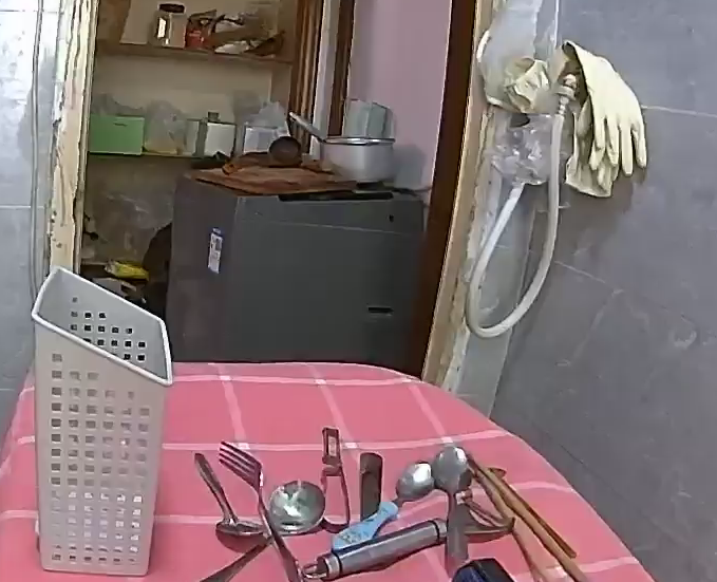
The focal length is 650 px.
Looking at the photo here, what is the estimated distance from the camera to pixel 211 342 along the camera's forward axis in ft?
4.984

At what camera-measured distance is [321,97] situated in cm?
223.3

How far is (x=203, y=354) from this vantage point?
1572mm

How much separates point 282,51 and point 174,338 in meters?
1.159

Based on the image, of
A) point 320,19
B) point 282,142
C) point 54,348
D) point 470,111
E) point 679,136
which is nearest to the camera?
point 54,348

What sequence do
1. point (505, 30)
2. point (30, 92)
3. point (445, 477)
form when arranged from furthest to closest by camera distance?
point (505, 30), point (30, 92), point (445, 477)

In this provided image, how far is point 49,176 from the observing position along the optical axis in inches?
34.36

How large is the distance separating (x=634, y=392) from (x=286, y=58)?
176.3 centimetres

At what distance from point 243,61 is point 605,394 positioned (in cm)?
179.2

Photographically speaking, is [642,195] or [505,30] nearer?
[642,195]

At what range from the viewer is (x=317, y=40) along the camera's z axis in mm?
2187

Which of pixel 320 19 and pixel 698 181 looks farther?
pixel 320 19

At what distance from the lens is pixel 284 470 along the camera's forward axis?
0.530 meters

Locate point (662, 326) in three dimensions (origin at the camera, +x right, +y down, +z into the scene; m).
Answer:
(0.475, 0.039, 0.927)

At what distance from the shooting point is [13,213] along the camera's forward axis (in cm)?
86.0

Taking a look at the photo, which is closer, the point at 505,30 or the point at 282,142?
the point at 505,30

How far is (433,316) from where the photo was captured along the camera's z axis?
1.267 metres

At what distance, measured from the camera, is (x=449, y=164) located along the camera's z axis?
48.71 inches

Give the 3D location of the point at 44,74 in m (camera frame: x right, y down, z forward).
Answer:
(-0.432, -0.330, 0.831)

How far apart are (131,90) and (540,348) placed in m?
1.678

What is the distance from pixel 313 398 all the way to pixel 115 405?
340mm

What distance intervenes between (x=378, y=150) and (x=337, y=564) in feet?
4.454

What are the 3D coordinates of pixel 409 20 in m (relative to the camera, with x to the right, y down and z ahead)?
(0.178, -0.758, 1.734)
